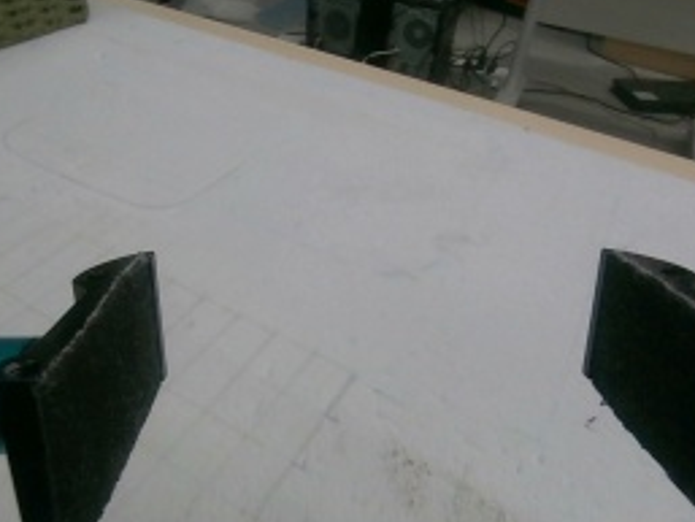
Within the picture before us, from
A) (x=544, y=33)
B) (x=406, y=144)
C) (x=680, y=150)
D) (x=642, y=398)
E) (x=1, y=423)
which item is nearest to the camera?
(x=1, y=423)

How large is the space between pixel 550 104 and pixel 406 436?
6.761ft

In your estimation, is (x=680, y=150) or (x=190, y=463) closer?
(x=190, y=463)

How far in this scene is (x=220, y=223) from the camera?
308mm

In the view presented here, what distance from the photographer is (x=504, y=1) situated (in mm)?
2759

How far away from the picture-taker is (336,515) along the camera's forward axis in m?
0.195

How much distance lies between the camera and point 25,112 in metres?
0.380

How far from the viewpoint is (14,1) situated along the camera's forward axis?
44.8 centimetres

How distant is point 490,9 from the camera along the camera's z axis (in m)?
2.793

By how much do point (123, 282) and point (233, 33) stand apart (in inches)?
19.90

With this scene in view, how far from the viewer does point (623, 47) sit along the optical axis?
94.86 inches

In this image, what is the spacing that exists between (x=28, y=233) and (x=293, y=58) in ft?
0.948

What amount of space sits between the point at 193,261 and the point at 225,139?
0.121 metres

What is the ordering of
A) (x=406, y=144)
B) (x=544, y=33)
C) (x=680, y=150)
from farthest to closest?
(x=544, y=33)
(x=680, y=150)
(x=406, y=144)

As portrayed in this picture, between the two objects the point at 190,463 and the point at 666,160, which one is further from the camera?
the point at 666,160

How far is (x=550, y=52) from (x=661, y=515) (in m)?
2.558

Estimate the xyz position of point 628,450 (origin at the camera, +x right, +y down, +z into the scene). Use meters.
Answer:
(0.107, 0.072, 0.229)

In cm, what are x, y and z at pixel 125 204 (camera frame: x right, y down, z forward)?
(-12.1, -3.1, 31.3)

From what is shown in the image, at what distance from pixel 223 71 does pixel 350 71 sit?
10.4 cm

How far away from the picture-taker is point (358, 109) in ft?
1.390

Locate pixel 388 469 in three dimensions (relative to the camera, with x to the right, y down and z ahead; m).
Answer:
(0.014, 0.075, 0.211)

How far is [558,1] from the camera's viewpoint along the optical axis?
1723mm

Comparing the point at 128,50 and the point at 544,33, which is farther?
the point at 544,33
